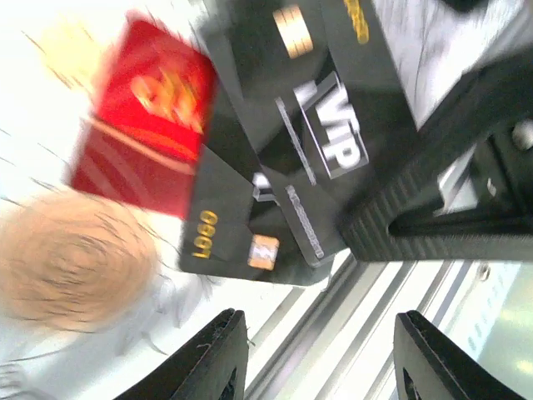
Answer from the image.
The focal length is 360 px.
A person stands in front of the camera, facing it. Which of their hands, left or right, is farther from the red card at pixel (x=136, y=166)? left
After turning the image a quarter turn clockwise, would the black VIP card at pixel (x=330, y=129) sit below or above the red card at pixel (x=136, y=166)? below
